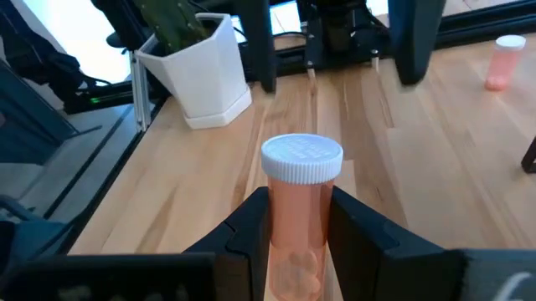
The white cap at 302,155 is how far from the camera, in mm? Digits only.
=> 88
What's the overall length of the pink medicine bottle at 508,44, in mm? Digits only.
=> 65
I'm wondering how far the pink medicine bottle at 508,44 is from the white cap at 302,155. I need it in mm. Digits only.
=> 366
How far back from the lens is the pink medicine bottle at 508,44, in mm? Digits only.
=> 311
